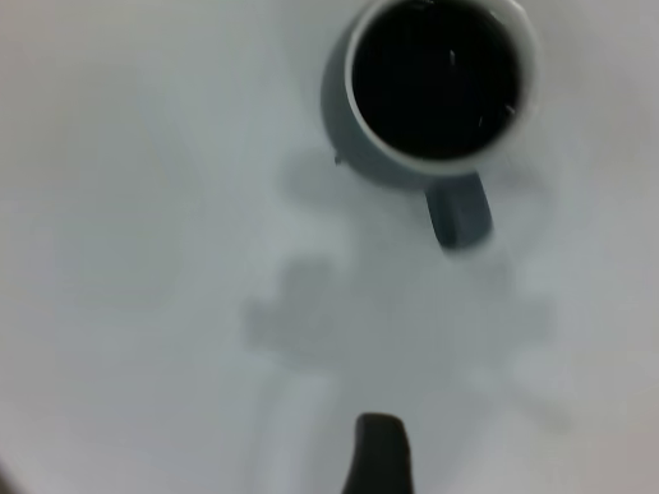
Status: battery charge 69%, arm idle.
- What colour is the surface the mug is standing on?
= Pale grey or white.
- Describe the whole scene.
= A mug of dark liquid is seen from above on a pale, smooth surface, with its handle pointing towards the bottom of the photo. Soft shadows fall across the surface. A dark gripper finger pokes in at the bottom edge, and the picture is a little blurry.
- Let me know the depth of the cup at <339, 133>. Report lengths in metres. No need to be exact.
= 0.42
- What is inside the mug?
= A dark liquid.
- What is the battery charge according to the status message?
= The battery charge is 69%.
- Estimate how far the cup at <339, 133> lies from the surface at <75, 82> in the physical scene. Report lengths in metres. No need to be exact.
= 0.14
